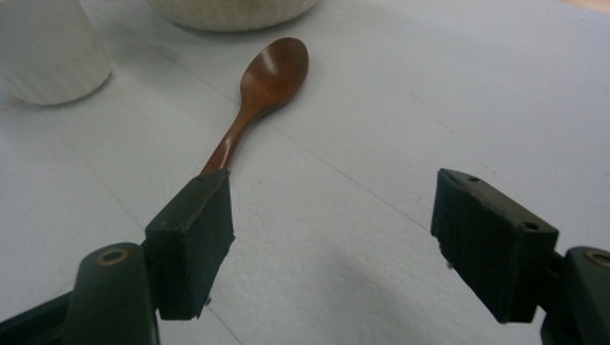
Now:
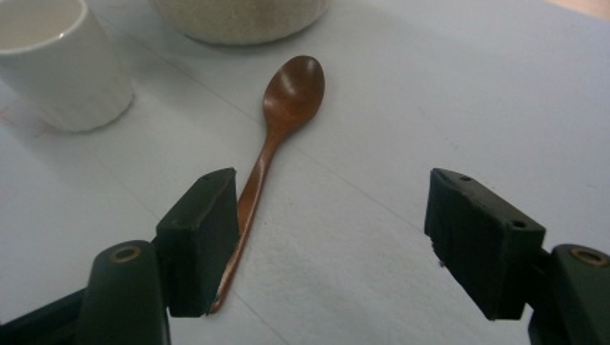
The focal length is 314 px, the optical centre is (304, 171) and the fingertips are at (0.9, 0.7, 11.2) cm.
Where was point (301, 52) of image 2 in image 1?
[287, 35]
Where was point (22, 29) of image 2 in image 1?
out of view
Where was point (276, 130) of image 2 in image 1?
[251, 105]
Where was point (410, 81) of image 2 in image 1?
[403, 67]
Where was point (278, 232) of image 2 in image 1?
[241, 211]
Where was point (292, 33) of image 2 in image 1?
[281, 22]
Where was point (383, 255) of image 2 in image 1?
[360, 240]
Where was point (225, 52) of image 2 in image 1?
[211, 39]
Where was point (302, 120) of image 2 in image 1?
[281, 98]
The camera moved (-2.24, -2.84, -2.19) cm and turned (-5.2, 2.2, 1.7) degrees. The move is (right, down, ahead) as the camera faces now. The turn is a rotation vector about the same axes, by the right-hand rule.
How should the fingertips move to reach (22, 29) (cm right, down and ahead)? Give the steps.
Match in image 1: out of view, so can't triangulate
Depth: about 19.6 cm
Right of the camera: about -17.7 cm
Down from the camera: about -9.0 cm
Offset = (right, down, depth) - fingertips = (-17.7, -9.0, 19.6) - (0.9, 0.7, 11.2) = (-18.6, -9.7, 8.4) cm
If I closed now, would that point be between the fingertips? no
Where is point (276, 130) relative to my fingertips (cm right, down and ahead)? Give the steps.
Match in image 1: (251, 105)
Lens distortion: small
Corrected for the turn = (251, 105) rotated by (5.2, -2.2, -1.7) degrees = (235, 76)
Disparity in y = 76 - 130 = -54 px
Pixels from centre = 76 - 171 = -95 px
Depth = (focal length * move down - pixels from centre * move ahead) / disparity = (314 * (-2.84) - (-95) * (-2.19)) / (-54) = (-891.76 - 208.05) / (-54) = -1099.81 / (-54) = 20.4 cm
Right of the camera = (x - centre x) * depth / focal length = (276 - 304) * 20.4 / 314 = -1.8 cm
Down from the camera = (y - centre y) * depth / focal length = (130 - 171) * 20.4 / 314 = -2.7 cm
Offset = (right, down, depth) - fingertips = (-1.8, -2.7, 20.4) - (0.9, 0.7, 11.2) = (-2.7, -3.4, 9.2) cm
If I closed now, would that point be between the fingertips? no
